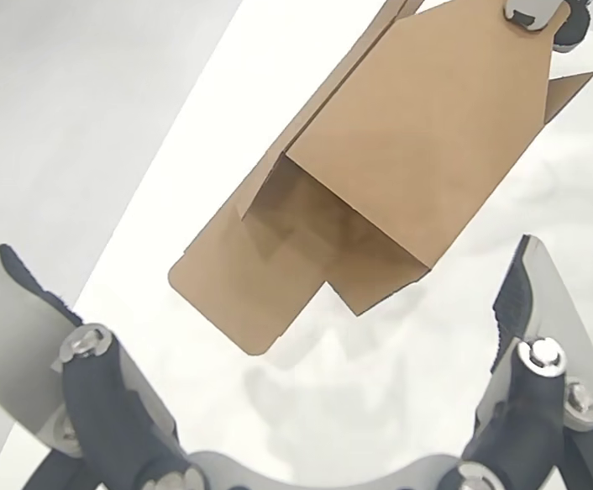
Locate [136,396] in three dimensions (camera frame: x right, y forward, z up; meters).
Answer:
(-0.030, 0.078, -0.028)

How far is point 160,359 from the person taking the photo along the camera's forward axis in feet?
1.228

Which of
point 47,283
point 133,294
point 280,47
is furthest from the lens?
point 47,283

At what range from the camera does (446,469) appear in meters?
0.062

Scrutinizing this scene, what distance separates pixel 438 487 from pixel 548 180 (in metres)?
0.496

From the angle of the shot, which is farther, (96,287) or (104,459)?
(96,287)

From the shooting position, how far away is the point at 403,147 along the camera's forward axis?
0.163 meters

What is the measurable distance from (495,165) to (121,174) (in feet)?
4.003

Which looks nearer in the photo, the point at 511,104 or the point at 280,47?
the point at 511,104

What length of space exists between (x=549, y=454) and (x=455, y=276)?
36.0 centimetres

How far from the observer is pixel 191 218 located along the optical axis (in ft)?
1.425

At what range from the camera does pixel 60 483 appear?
8.0 cm

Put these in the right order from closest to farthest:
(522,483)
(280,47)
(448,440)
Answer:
(522,483)
(448,440)
(280,47)

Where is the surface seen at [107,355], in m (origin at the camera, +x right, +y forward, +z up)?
(-0.036, 0.079, -0.021)

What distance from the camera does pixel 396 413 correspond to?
0.354 meters

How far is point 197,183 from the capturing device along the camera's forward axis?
45.2cm

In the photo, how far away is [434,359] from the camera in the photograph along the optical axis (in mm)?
372

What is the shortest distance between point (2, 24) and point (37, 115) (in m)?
0.566

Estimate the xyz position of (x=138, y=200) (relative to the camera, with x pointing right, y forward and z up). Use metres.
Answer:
(-0.171, 0.444, 0.048)

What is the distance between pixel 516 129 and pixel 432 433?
28.3 cm

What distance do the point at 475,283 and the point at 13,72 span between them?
168.8 centimetres

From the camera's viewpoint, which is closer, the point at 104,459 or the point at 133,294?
the point at 104,459

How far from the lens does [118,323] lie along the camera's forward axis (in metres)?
0.388
